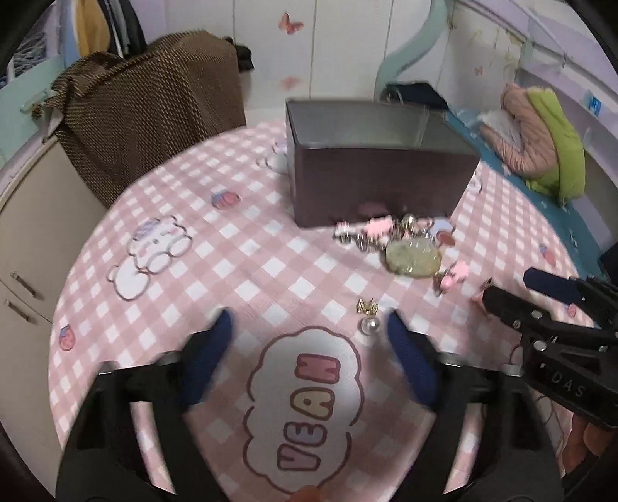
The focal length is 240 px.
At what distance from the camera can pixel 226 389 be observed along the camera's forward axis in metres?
0.10

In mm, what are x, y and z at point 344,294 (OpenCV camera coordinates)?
(21, 28, 142)

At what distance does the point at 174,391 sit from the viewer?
0.06 metres

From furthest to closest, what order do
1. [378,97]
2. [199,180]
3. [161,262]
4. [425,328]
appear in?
[378,97] → [199,180] → [161,262] → [425,328]

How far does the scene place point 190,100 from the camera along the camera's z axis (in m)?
0.42

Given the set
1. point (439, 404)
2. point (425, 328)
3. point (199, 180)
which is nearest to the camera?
point (439, 404)

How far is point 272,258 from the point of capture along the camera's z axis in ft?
0.52

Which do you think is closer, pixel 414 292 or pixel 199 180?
pixel 414 292

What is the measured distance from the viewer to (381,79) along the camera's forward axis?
1029mm

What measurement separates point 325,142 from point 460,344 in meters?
0.20

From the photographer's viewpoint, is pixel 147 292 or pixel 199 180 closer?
pixel 147 292

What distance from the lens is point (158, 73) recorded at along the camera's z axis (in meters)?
0.34

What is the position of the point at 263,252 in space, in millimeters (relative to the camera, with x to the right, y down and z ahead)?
(-31, 3, 159)

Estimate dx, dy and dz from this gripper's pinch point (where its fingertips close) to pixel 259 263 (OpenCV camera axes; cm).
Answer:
(-3.3, -2.5, 2.4)

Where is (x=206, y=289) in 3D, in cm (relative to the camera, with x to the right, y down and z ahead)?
(-6.6, 2.6, 14.0)

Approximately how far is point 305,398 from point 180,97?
23.30 inches

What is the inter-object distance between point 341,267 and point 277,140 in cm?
18.2

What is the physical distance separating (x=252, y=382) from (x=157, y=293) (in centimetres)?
8.9

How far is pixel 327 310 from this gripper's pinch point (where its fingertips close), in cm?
1.2

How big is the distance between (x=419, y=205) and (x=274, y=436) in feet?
0.60

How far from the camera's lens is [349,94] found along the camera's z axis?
1.12 m

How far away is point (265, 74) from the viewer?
0.97 m

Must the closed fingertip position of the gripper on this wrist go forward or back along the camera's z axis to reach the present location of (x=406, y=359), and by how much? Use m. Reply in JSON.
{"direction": "back", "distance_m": 0.045}

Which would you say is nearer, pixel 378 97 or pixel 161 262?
pixel 161 262

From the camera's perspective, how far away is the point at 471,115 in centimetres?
106.4

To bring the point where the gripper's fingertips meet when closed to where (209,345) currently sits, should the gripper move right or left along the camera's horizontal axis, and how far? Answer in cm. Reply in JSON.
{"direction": "left", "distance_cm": 4.0}

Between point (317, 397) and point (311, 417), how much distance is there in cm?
1.1
